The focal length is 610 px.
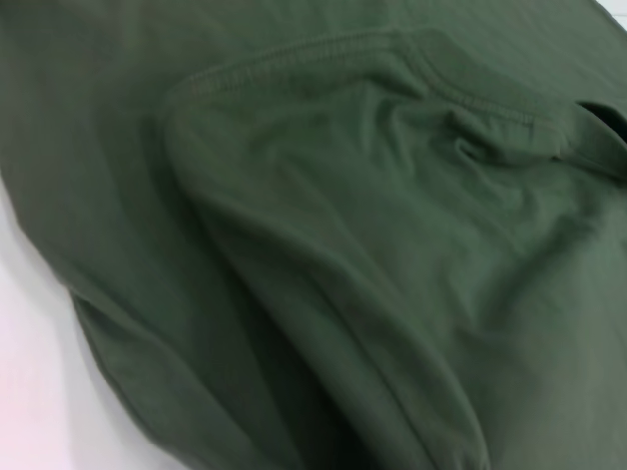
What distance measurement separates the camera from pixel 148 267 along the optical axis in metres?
0.225

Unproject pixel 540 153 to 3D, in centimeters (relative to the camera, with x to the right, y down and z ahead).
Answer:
(13.0, -4.7, 35.3)

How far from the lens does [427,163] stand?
1.058 ft

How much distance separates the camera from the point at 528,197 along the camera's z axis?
339mm

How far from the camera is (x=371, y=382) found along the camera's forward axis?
0.223 metres

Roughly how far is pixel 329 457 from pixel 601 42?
0.423 meters

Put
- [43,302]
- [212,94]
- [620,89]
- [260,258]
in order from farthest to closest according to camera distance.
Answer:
[620,89] → [212,94] → [260,258] → [43,302]

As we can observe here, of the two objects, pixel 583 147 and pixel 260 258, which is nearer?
pixel 260 258

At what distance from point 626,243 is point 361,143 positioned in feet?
0.548

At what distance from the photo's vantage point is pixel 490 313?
27.9 centimetres

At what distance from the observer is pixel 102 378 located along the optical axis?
0.198 metres

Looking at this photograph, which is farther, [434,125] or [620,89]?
[620,89]

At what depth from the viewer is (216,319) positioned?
0.736 feet

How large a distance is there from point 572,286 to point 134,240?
21.2 centimetres

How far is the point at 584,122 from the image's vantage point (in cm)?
37.6

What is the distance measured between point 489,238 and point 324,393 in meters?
0.130

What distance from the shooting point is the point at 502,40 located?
16.98 inches

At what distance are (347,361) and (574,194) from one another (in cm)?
20.8

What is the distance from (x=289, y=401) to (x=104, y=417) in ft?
0.206

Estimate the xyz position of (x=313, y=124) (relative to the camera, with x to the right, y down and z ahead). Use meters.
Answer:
(0.000, -0.055, 0.304)

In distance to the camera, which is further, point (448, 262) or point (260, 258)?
point (448, 262)

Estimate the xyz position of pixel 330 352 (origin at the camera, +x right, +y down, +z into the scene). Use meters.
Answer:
(0.006, 0.044, 0.225)

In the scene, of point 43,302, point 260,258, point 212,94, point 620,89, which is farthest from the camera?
point 620,89
